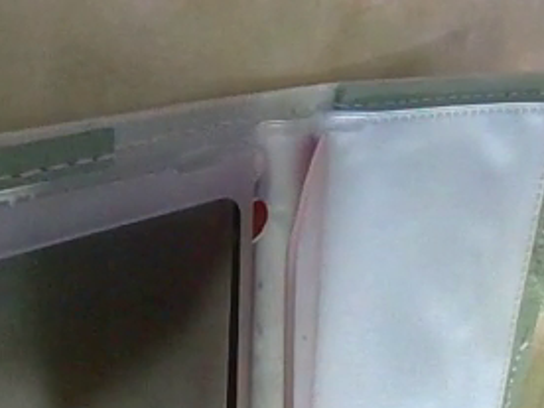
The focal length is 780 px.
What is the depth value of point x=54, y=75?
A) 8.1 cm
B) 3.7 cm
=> A
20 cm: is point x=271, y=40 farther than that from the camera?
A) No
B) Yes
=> A
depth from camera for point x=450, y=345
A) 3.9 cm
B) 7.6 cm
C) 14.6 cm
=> C
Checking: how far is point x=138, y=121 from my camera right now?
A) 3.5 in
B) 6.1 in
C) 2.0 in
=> A
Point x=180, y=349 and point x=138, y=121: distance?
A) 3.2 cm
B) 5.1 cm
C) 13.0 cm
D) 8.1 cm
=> A
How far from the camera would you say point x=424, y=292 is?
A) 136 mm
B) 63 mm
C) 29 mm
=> A
